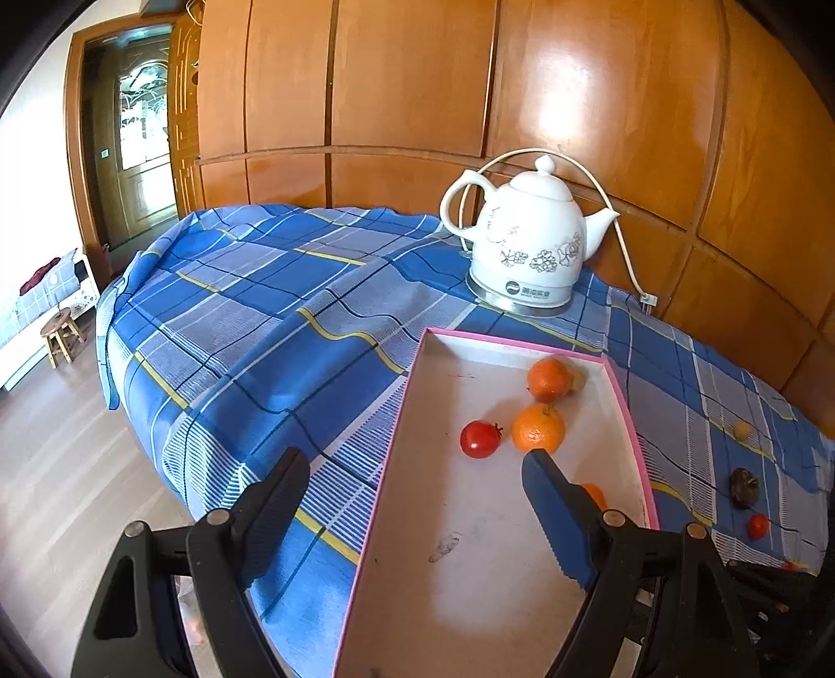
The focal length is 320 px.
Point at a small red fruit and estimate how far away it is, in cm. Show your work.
Position in the image: (479, 438)
Edges: (475, 458), (484, 421)
Span in the image = sqrt((484 - 475)^2 + (458 - 421)^2) = 38 px
True span ≈ 2.7 cm
Depth = focal length * true span / span in the image = 320 * 2.7 / 38 = 22.7 cm
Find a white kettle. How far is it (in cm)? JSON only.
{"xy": [532, 236], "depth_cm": 32.6}
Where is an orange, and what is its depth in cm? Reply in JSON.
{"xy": [537, 427], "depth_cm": 21.1}
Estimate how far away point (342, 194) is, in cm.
67.3
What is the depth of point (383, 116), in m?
0.50
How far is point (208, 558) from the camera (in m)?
0.05
